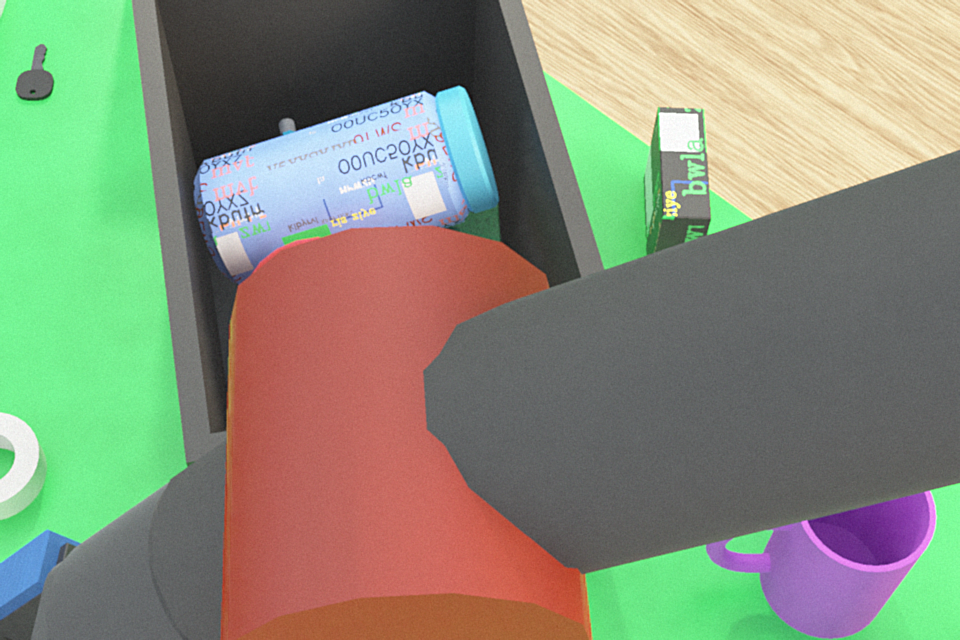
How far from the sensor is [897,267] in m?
0.316

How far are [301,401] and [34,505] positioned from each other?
1.506ft

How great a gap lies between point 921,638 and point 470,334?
1.559 ft

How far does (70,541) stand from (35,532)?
0.772 feet

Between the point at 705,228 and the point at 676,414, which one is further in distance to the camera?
the point at 705,228

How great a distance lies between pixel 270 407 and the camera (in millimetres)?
381

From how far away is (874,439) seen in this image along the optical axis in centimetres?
32.3

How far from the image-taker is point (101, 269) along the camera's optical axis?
864 millimetres

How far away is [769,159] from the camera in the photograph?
2.007m

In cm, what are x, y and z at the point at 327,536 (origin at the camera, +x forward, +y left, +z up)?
(35.2, 3.7, -5.3)

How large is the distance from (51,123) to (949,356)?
730 mm

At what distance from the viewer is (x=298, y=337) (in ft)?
1.266

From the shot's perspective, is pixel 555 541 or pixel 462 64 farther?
pixel 462 64

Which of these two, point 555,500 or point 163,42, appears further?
point 163,42

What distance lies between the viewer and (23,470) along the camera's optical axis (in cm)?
77.3

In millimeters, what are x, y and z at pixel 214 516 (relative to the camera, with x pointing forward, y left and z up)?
(407, 75, -56)

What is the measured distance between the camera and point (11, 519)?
2.553ft

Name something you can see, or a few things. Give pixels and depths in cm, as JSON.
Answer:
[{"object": "jar", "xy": [346, 179], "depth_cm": 70.8}, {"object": "box", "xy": [676, 179], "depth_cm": 82.1}]
